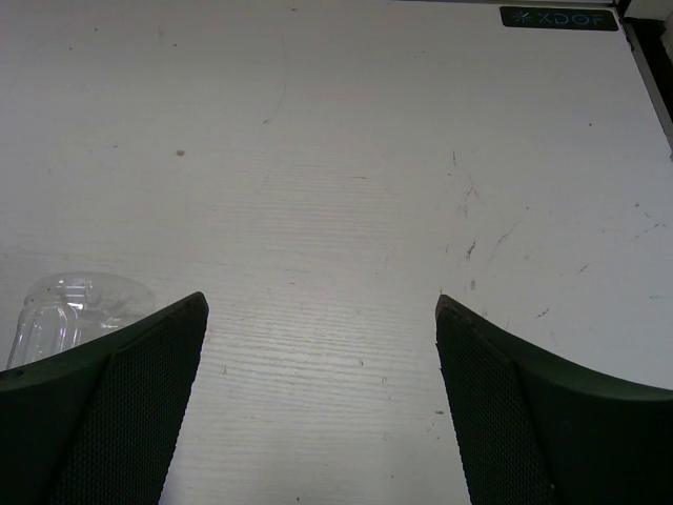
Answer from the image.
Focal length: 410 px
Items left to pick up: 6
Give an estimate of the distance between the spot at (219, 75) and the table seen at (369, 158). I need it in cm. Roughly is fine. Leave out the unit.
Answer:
16
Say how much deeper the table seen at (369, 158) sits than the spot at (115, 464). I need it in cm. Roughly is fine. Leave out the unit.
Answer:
23
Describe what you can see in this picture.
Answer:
A clear plastic object, possibly a bottle or container, lies at the left on a scuffed white surface, with two dark gripper fingers in the foreground and a small black XDOF label near the top right.
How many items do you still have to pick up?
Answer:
6 items
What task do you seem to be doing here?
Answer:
Possibly picking up a clear plastic item
